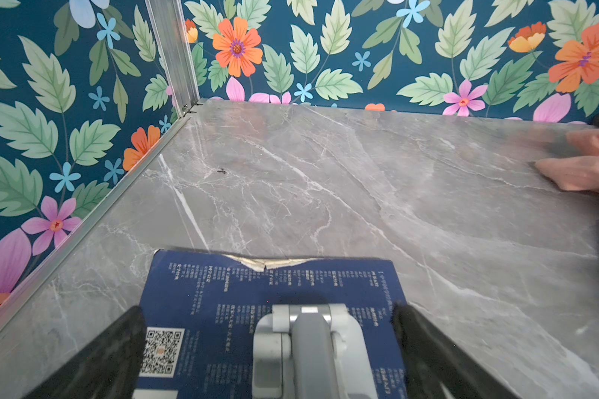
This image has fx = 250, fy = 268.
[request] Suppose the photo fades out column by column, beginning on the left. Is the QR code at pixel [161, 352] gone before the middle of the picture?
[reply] yes
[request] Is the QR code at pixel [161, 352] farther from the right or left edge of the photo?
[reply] right
